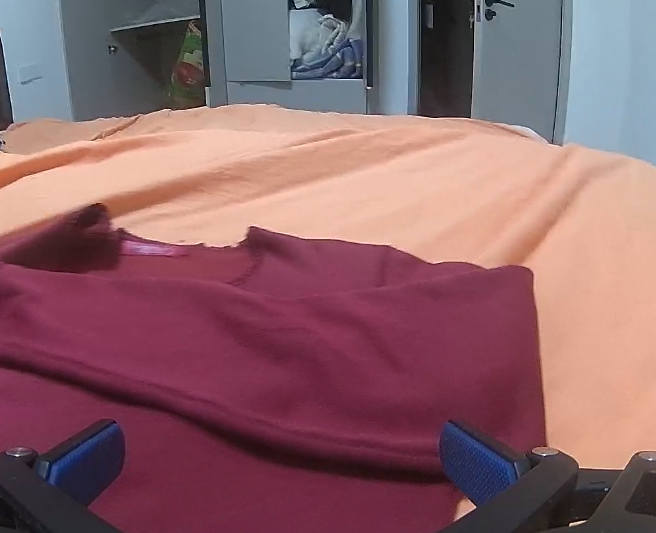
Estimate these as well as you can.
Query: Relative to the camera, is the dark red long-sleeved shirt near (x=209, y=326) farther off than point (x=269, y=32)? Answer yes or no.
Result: No
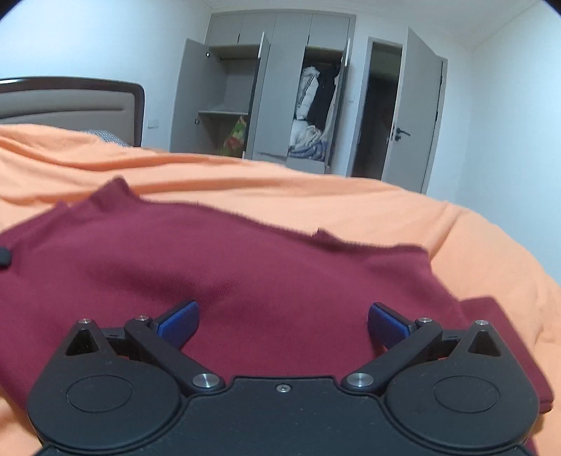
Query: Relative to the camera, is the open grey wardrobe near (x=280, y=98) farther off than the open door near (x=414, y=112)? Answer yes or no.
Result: Yes
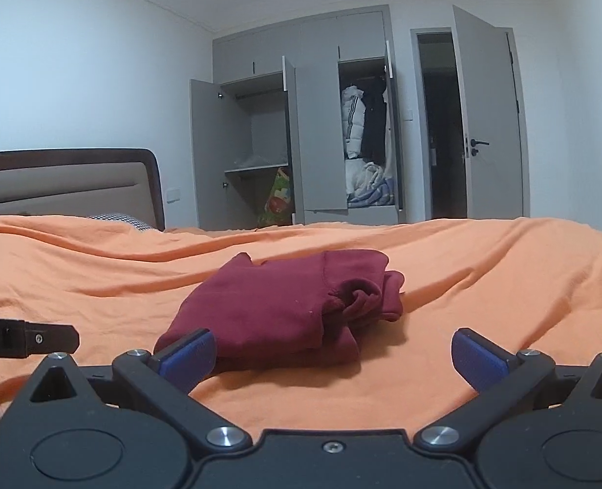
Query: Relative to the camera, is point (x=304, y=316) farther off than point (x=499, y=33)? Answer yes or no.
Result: No
